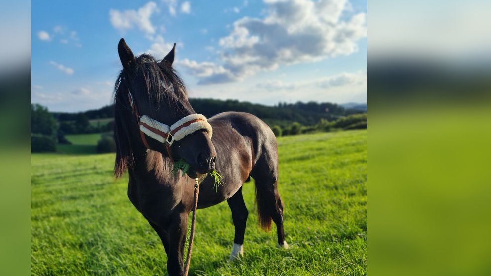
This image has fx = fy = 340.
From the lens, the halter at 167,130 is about one hundred eighty-seven centimetres away.
